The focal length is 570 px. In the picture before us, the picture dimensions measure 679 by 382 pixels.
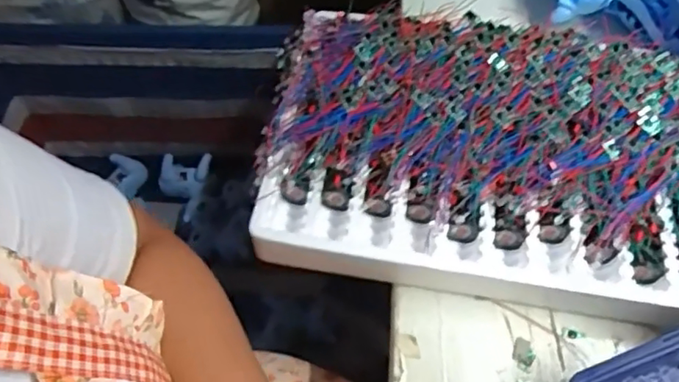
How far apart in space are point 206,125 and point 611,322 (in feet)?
3.10

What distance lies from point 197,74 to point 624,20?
0.76 m

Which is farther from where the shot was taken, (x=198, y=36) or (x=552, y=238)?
(x=198, y=36)

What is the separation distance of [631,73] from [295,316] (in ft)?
2.83

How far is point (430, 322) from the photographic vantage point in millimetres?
419

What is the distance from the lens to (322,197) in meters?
0.45

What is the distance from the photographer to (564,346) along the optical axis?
0.41 meters

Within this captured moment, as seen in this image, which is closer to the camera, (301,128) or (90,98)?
(301,128)

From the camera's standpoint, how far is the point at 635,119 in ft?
1.46

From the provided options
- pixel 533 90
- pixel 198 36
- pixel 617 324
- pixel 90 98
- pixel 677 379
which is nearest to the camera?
pixel 677 379

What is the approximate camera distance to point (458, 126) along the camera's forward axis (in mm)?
448

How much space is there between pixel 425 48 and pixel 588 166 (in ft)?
0.53

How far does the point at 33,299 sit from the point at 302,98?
0.953ft

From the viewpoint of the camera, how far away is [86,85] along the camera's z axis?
1.10 m

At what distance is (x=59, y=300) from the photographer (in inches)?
9.17

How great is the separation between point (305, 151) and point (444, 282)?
0.14 meters

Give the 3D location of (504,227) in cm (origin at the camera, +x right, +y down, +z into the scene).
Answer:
(12.3, 2.7, 42.2)

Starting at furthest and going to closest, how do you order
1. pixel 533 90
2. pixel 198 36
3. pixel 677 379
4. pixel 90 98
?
pixel 90 98 → pixel 198 36 → pixel 533 90 → pixel 677 379

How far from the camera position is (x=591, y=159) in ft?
1.41

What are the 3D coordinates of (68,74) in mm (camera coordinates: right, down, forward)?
(-517, -222, 1081)

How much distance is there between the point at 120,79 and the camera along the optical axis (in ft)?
3.58

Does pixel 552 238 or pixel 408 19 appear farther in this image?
pixel 408 19

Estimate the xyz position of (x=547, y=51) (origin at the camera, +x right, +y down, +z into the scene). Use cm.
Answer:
(17.6, -11.9, 47.7)
